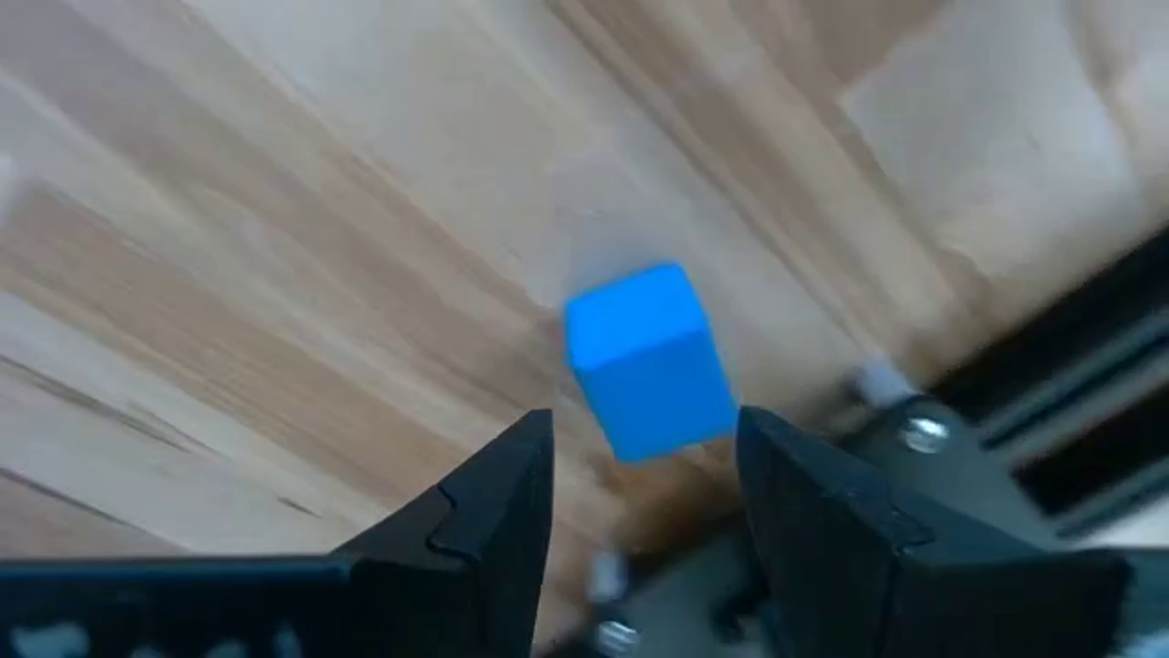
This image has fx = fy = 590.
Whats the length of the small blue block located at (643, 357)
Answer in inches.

1.7 inches

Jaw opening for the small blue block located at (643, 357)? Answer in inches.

1.2 inches

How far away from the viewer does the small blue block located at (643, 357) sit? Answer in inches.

5.0 inches

